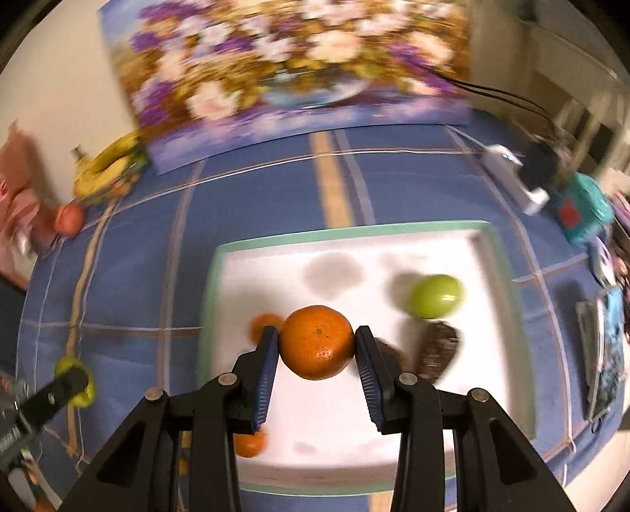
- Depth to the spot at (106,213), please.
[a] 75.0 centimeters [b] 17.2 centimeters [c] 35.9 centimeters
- c
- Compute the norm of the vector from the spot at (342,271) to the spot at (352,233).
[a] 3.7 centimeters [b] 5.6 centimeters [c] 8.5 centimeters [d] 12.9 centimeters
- a
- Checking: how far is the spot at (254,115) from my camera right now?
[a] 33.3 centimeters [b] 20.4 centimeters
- a
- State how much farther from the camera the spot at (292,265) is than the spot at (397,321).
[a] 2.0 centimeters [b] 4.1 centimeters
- b
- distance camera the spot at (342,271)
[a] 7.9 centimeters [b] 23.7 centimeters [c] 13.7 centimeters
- b
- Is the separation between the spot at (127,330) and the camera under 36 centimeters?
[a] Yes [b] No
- a
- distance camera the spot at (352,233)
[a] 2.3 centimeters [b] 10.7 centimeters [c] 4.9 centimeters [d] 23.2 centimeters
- d
